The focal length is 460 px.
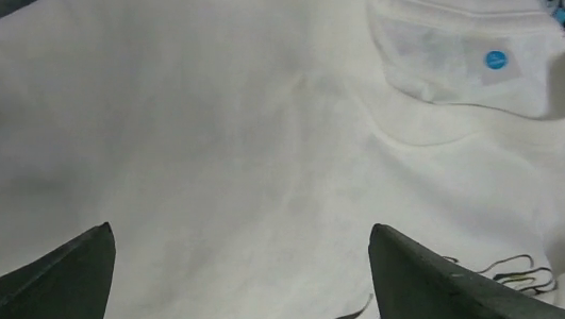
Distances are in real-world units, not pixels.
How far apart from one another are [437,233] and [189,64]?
0.573ft

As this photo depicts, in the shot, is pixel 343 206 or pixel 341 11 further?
pixel 343 206

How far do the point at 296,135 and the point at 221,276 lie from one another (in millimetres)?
67

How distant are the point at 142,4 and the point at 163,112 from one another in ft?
0.118

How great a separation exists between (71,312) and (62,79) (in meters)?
0.073

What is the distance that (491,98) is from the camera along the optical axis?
23.9 centimetres

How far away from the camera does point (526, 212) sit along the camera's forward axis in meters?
0.314

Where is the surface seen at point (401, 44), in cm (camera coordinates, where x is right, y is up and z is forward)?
(5.4, 5.3, 21.9)

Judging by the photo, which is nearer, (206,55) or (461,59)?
(206,55)

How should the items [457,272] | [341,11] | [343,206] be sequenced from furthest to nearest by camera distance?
[343,206] → [341,11] → [457,272]

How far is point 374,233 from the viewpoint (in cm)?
14.9

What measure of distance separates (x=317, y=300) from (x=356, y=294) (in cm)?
2.6

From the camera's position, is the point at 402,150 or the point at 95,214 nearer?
the point at 95,214

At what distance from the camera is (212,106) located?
171 mm

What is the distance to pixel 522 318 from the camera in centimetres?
7.8

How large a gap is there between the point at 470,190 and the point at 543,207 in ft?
0.275

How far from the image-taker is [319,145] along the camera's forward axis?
0.668 feet

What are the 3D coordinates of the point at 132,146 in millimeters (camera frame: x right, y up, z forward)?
(-52, 5, 157)

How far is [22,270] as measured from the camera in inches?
3.90

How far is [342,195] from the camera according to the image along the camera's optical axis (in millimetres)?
217

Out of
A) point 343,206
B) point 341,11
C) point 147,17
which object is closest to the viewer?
point 147,17

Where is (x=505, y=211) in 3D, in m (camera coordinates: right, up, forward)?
(0.141, -0.033, 0.300)

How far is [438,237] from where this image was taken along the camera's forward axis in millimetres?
266
